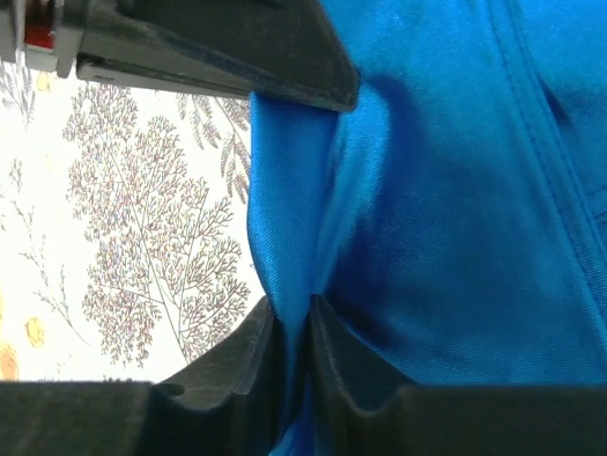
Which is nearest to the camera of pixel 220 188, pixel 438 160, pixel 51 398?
pixel 51 398

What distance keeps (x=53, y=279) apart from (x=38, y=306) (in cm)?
2.2

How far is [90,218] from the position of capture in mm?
225

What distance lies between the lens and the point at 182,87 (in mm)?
132

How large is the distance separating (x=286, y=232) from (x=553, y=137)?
7.5 centimetres

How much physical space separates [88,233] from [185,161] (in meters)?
0.075

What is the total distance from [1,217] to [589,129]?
30.1 centimetres

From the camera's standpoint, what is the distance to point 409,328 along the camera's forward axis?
5.35 inches

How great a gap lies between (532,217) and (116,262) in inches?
6.99

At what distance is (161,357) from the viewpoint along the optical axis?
19.5cm

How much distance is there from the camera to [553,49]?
11.7 cm

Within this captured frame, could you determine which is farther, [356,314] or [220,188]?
[220,188]

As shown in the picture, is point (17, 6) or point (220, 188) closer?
point (17, 6)

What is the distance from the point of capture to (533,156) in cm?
11.8

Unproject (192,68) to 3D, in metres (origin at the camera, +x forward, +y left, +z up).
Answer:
(0.111, 0.027, 0.039)

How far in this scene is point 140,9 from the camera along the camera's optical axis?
0.339ft

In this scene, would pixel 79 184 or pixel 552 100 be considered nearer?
pixel 552 100

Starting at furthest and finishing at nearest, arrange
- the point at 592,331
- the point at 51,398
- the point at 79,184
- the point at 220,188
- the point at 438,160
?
the point at 79,184
the point at 220,188
the point at 438,160
the point at 592,331
the point at 51,398

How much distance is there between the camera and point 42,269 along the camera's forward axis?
0.247m

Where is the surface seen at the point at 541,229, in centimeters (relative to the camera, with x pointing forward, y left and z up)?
(11.7, -6.1, 0.0)

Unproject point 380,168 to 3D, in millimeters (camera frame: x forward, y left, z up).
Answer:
(142, -24, 18)

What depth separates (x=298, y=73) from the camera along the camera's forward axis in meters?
0.129
